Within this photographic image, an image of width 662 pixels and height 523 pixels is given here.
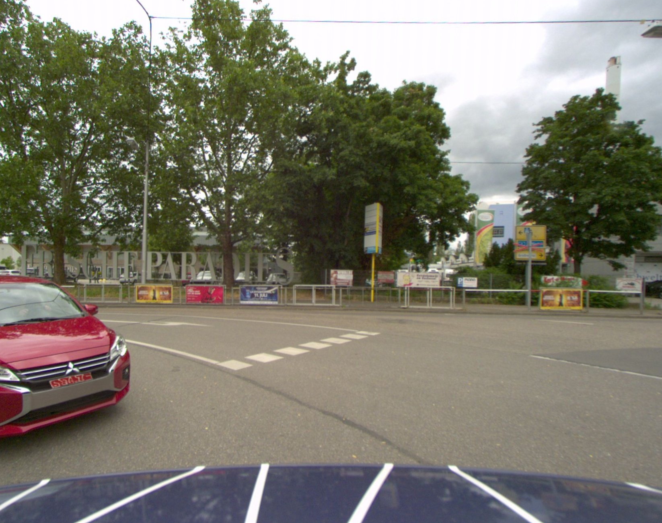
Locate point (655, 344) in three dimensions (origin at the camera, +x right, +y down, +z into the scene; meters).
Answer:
(7.49, 2.02, 10.16)

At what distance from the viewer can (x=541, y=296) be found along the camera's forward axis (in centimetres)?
1680

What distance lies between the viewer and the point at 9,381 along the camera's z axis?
100 inches

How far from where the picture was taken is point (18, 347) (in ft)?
9.87

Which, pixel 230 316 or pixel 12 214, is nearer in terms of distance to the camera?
pixel 230 316

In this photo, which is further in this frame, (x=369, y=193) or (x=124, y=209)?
(x=124, y=209)

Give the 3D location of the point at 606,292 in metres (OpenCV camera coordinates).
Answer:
(13.35, 1.65, 21.10)

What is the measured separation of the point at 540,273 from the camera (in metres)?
22.0

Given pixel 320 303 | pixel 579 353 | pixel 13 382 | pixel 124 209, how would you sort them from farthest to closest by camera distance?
pixel 124 209 > pixel 320 303 > pixel 579 353 > pixel 13 382

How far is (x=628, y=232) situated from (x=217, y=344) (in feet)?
86.1

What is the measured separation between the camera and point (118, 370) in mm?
3439

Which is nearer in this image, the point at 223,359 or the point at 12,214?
the point at 223,359

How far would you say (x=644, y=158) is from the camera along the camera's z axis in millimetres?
21005

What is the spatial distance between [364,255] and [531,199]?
9467 mm

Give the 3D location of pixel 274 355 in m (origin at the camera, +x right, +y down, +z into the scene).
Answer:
(-1.15, 1.81, 6.92)

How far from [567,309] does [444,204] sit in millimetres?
7056

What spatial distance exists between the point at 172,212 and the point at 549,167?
2042 cm

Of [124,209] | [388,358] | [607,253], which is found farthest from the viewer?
[124,209]

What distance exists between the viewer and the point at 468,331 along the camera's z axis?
11.0 metres

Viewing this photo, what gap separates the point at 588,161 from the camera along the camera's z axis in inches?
837

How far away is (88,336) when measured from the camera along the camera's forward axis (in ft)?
12.0

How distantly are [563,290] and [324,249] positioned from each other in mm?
11154

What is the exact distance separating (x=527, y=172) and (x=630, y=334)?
14.0 meters
